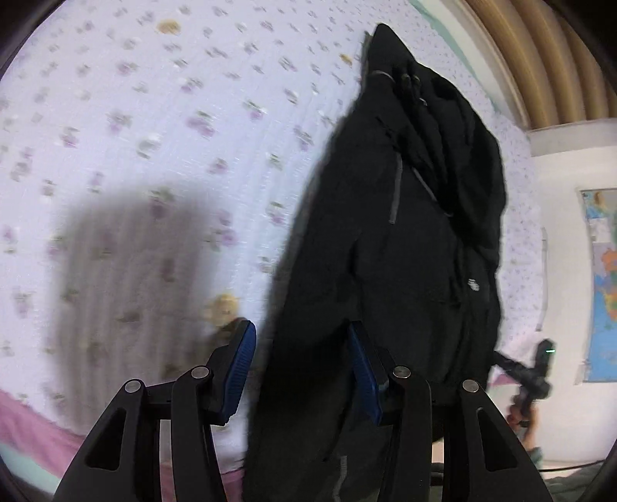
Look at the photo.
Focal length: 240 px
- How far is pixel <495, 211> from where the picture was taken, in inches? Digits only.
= 9.8
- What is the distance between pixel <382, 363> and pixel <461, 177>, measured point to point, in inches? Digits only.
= 11.1
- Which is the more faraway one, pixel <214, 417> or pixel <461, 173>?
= pixel <461, 173>
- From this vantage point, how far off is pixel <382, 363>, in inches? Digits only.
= 3.4
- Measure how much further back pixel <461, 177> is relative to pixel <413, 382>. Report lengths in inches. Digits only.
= 7.0
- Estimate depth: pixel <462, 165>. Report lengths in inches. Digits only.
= 9.7
